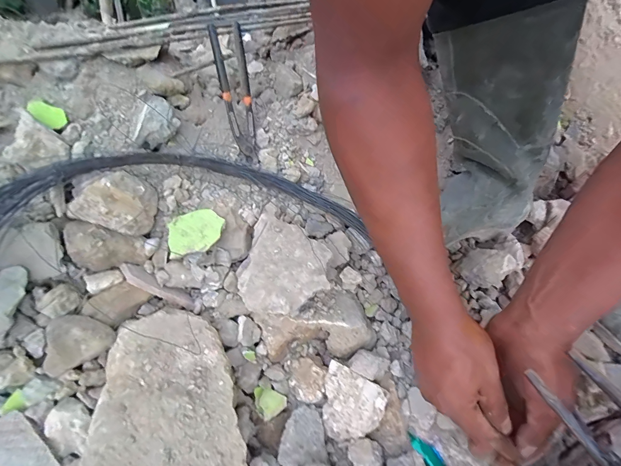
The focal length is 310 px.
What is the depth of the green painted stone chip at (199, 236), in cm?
41.9
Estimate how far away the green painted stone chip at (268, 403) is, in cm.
39.4
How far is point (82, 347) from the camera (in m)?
0.339
